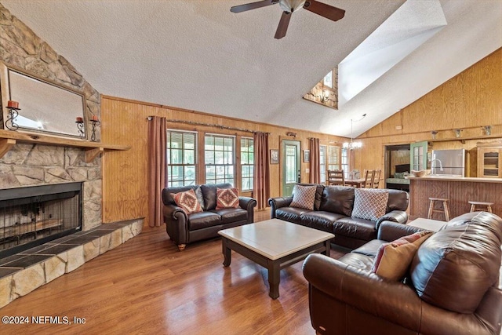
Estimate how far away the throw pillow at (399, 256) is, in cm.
125.4
